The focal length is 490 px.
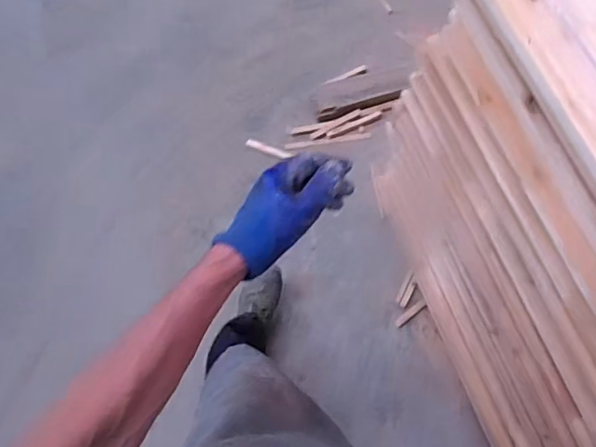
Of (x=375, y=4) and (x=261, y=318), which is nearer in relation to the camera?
(x=261, y=318)

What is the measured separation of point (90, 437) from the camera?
373 mm

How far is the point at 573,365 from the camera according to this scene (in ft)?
2.289

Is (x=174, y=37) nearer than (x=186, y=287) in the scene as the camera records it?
No

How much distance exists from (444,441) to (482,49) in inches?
40.29

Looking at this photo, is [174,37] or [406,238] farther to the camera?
[174,37]

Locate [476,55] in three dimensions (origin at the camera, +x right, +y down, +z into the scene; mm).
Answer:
(249, -235, 680)

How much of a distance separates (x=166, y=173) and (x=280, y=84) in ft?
1.595

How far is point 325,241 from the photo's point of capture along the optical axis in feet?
4.872

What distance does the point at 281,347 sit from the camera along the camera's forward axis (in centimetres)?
135.2

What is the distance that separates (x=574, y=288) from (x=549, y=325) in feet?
0.376

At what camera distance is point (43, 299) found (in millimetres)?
1596

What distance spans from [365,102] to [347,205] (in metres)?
0.341

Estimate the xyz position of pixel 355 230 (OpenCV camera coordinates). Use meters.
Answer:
(0.175, 0.022, 1.485)

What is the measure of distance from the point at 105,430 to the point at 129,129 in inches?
55.48

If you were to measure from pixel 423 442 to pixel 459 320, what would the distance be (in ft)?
1.365

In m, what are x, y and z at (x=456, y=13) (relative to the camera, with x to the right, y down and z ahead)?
(0.241, -0.320, 0.741)

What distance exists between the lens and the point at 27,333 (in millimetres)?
1552

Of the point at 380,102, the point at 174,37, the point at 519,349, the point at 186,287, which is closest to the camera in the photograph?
the point at 186,287

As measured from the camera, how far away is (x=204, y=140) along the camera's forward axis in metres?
1.675

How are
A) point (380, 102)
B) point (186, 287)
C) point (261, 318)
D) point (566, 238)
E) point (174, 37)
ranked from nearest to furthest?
point (186, 287) → point (566, 238) → point (261, 318) → point (380, 102) → point (174, 37)

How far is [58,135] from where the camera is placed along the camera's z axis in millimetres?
1568

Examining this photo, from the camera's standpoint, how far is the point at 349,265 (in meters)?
1.462
